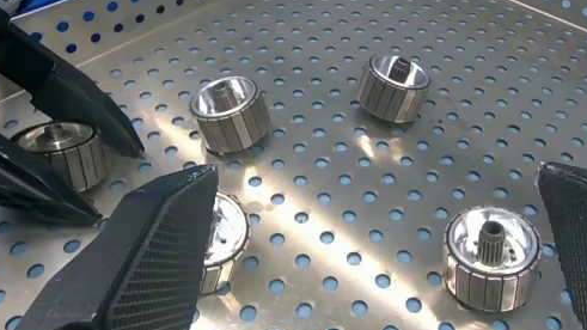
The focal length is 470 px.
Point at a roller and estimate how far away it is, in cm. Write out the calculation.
Position in the image: (493, 256)
Opposite edges: (492, 208), (492, 311)
Span in the image = 311 − 208 = 103 px
Actual span ≈ 4.2 cm
Distance from the camera = focal length × actual span / span in the image = 470 × 4.2 / 103 = 19.2 cm
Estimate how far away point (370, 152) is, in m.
0.266
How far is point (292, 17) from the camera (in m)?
0.362
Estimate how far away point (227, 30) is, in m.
0.347
